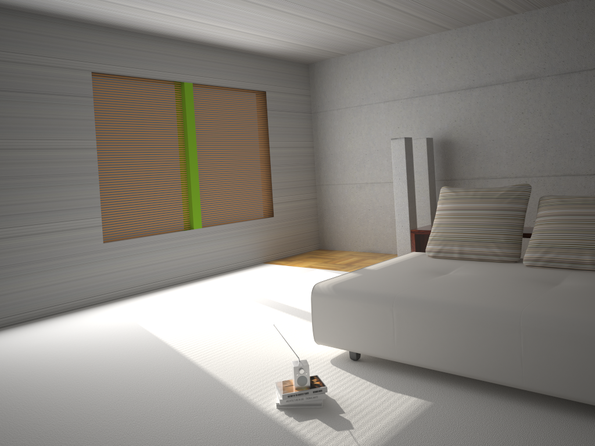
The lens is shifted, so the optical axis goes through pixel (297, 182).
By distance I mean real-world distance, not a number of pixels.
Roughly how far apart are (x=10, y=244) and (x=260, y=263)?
3.50 meters

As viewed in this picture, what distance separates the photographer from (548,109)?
6.27 metres

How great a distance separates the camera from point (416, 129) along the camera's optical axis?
7436 millimetres

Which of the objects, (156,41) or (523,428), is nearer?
(523,428)

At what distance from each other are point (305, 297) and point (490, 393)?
8.86 feet

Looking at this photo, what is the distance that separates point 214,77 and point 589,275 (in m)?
5.22

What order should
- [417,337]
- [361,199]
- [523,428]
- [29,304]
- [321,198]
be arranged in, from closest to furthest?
[523,428], [417,337], [29,304], [361,199], [321,198]

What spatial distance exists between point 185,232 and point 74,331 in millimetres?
2151

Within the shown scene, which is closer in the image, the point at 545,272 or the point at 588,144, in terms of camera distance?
the point at 545,272

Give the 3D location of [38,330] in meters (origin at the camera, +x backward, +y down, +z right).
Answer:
(-4.83, 1.39, -2.44)

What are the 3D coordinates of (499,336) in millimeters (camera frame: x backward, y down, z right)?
(-2805, 845, 1106)

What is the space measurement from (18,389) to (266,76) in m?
5.55

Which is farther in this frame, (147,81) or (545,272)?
(147,81)

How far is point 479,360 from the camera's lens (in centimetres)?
289

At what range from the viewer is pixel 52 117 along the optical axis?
17.7 feet

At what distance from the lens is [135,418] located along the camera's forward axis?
2902 millimetres

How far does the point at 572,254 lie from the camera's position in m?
3.62

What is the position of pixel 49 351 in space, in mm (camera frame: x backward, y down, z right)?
(-4189, 1380, -2021)

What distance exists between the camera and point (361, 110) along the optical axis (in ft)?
26.4

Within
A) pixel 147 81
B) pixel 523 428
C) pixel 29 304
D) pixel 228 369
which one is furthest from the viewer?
pixel 147 81

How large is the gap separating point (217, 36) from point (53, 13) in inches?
77.3

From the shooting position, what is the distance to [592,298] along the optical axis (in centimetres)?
290

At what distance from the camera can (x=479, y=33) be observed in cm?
677
